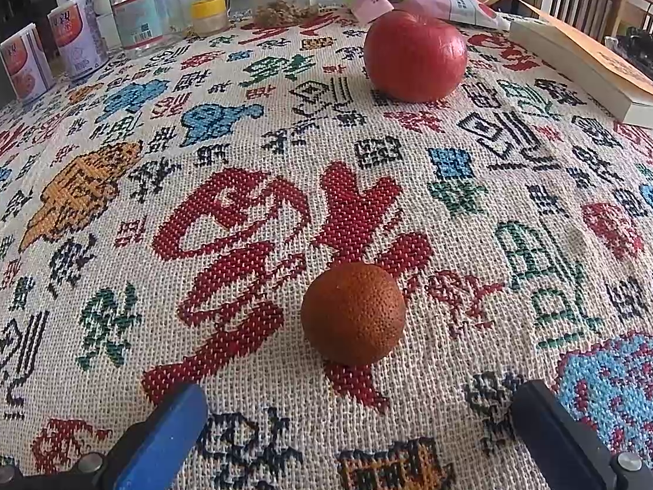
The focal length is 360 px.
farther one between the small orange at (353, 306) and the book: The book.
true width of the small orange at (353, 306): 1.2 inches.
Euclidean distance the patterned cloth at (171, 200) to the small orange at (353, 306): 4.8 inches.
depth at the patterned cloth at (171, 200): 6.5 inches.
